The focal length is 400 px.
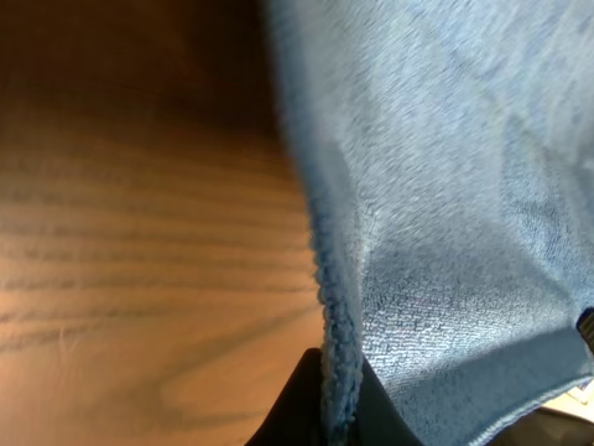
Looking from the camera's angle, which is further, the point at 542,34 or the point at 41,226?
the point at 542,34

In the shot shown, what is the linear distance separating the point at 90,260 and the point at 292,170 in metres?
0.07

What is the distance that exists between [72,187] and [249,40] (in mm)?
59

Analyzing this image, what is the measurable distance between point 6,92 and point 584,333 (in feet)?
1.01

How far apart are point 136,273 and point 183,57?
0.209ft

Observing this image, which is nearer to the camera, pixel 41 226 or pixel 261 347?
pixel 41 226

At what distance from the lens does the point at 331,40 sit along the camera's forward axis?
0.402 feet

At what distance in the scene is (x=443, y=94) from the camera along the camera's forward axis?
0.517 feet

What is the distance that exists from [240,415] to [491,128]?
184mm

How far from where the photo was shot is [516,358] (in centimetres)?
21.5

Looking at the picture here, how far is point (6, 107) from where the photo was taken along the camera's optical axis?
0.09 metres

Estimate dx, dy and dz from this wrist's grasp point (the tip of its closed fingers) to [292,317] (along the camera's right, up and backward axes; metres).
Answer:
(-0.008, -0.009, -0.088)

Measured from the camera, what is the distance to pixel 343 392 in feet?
0.22

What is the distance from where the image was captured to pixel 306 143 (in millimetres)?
136

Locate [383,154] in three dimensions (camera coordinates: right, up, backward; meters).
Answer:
(0.033, 0.026, -0.152)

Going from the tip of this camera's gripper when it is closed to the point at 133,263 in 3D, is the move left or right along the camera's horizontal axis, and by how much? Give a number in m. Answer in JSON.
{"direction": "left", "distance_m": 0.054}

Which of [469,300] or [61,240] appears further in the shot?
[469,300]

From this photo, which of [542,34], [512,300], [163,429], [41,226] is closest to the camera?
[41,226]

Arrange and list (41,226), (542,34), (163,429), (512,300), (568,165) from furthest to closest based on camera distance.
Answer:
(568,165)
(512,300)
(542,34)
(163,429)
(41,226)

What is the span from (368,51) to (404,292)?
0.10 metres

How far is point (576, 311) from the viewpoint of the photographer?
9.89 inches

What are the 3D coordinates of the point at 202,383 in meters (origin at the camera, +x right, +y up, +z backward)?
(-0.038, -0.065, -0.166)

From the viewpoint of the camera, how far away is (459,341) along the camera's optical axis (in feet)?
0.62

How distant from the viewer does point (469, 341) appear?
19.5 cm

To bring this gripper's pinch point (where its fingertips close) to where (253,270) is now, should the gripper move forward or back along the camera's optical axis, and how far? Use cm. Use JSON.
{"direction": "forward", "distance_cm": 5.8}

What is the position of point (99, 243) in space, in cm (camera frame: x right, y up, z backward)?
(-5.3, -0.6, -11.3)

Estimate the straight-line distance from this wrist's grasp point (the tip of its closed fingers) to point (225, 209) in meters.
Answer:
0.06
